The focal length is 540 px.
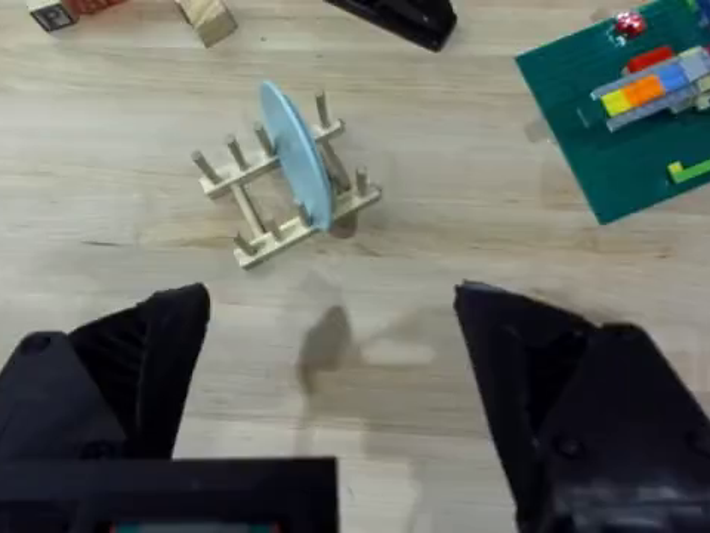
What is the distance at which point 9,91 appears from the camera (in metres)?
0.474

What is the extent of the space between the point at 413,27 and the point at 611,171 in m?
0.204

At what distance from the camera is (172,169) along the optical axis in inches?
18.06

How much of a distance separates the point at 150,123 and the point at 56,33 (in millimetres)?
132

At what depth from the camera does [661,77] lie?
38.7cm

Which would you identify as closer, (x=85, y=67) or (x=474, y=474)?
(x=474, y=474)

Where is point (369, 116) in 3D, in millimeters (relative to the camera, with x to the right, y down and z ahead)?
(12, -129, 464)

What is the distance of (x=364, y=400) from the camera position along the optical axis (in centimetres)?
42.3

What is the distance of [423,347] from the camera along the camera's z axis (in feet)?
1.409

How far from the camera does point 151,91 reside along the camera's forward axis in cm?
47.2

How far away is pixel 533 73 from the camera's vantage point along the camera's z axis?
18.38 inches

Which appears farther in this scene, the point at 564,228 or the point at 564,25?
the point at 564,25

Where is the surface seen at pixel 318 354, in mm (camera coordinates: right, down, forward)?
(-29, 70, 430)

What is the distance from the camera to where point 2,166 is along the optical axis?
1.516 feet

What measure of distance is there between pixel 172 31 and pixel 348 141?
19.4cm

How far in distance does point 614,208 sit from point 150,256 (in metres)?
0.382

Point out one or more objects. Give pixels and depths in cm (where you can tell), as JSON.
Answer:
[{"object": "pale sky-blue plate", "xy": [296, 154]}, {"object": "small wooden dish rack", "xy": [280, 200], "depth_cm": 45.2}]

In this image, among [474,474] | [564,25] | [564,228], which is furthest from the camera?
[564,25]
